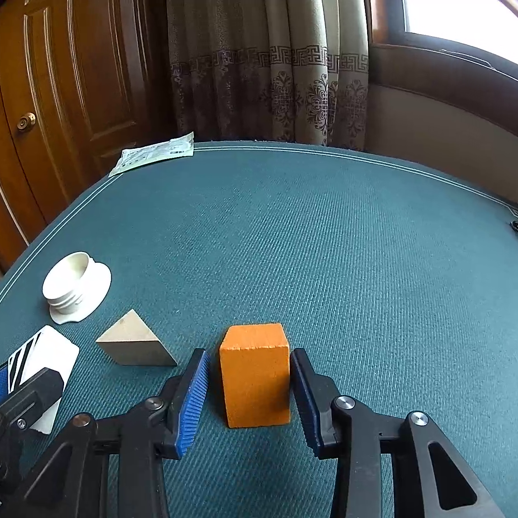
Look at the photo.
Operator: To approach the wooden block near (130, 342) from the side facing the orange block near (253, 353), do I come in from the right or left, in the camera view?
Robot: Right
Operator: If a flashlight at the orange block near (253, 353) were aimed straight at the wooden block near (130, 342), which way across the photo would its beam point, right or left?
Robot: Left
